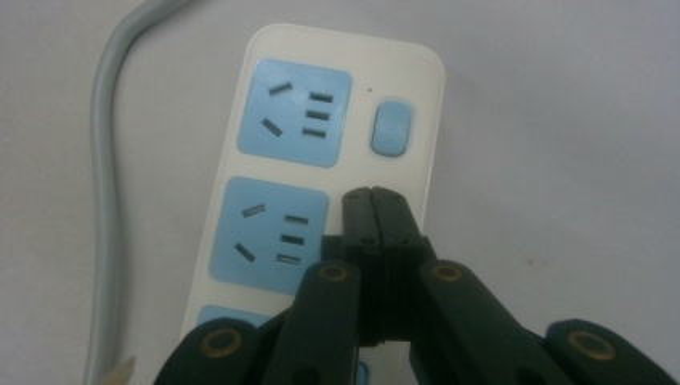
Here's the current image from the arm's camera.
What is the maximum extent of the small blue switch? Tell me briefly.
Looks like 0.8in.
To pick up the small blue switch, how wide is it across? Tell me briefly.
0.5in or so.
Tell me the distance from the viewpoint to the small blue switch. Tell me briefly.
It's 4.5in away.
